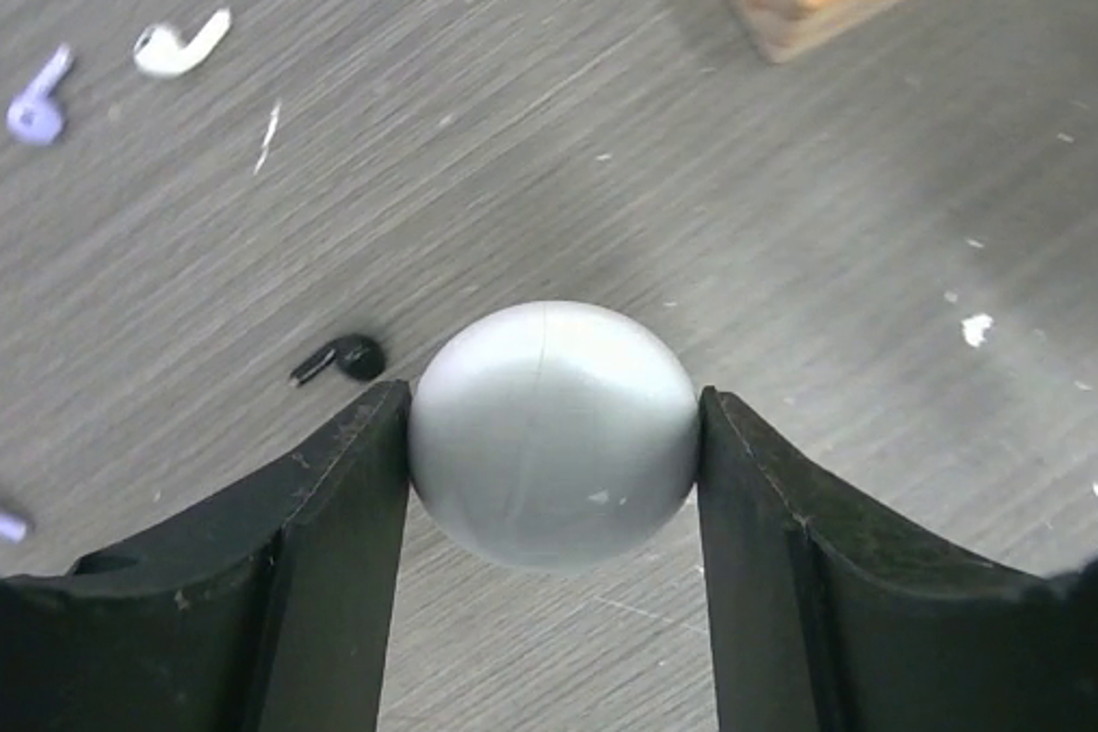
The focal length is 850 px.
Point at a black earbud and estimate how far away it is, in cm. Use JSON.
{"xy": [338, 358], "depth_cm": 27.3}
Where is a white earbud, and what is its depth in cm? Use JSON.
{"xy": [183, 46], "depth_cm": 28.4}
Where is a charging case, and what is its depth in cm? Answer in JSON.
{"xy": [555, 468], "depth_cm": 13.0}
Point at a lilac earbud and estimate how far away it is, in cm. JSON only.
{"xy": [42, 96], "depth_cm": 28.5}
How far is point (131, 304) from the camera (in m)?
0.286
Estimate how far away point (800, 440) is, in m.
0.271
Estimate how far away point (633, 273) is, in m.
0.276
